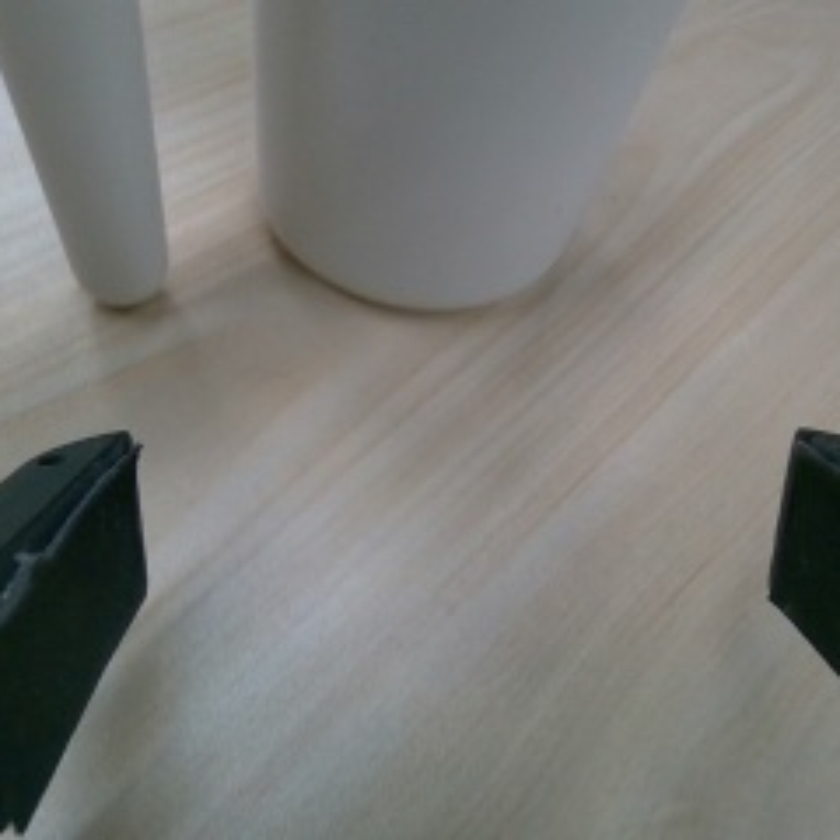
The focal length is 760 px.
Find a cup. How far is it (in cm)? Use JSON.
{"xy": [442, 106], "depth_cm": 11.2}
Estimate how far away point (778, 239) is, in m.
0.187
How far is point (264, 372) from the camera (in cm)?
14.2
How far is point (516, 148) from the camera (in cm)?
11.9
